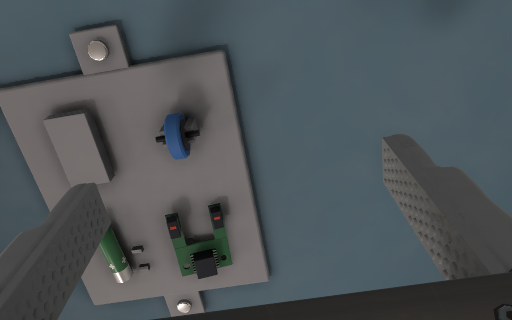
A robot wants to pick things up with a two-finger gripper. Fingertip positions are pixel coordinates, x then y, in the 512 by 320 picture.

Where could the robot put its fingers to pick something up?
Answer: [[151, 131], [223, 126]]

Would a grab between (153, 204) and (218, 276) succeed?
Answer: Yes

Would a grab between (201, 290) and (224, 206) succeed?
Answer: No

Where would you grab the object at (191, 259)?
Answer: [[156, 245], [235, 236]]

